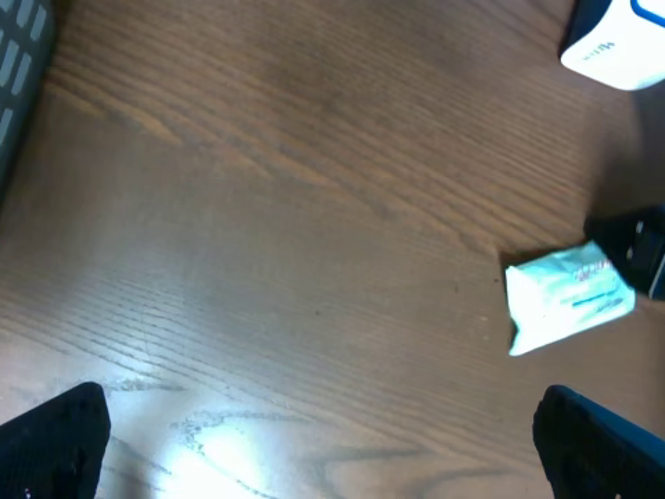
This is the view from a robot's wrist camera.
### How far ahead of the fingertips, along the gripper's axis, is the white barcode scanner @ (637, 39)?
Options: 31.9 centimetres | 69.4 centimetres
31.9 centimetres

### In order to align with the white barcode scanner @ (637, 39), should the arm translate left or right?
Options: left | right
right

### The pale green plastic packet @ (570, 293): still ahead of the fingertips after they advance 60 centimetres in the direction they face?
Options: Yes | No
No

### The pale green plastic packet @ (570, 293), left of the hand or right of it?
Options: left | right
right

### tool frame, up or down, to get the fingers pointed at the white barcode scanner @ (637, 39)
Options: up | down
up

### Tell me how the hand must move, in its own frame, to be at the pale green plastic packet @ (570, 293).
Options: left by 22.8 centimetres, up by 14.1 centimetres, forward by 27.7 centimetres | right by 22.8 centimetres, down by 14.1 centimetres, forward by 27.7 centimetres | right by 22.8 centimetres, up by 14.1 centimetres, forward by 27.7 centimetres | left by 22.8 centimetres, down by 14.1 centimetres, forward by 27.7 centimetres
right by 22.8 centimetres, down by 14.1 centimetres, forward by 27.7 centimetres

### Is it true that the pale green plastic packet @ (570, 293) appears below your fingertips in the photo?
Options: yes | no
no

